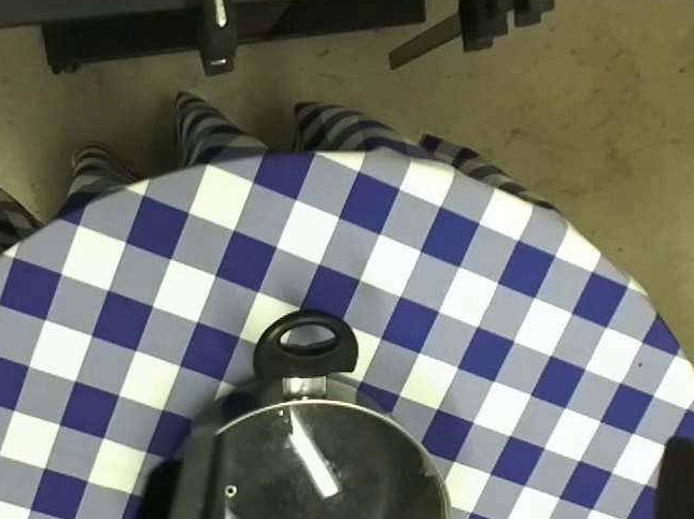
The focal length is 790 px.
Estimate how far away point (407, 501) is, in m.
0.689
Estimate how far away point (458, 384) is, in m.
0.742
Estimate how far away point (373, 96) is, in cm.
136.0
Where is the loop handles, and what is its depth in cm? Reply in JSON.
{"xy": [305, 363], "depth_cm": 60.2}
